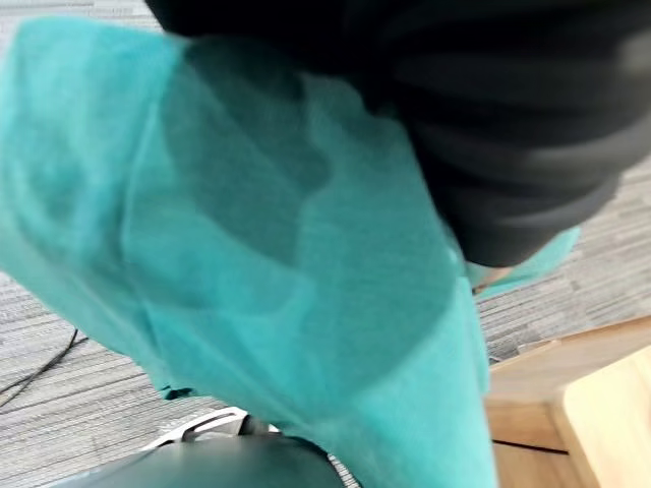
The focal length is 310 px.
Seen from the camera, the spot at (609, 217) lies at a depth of 1.140 m.
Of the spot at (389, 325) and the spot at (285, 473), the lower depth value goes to the spot at (389, 325).
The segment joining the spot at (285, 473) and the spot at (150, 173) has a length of 0.114 m.
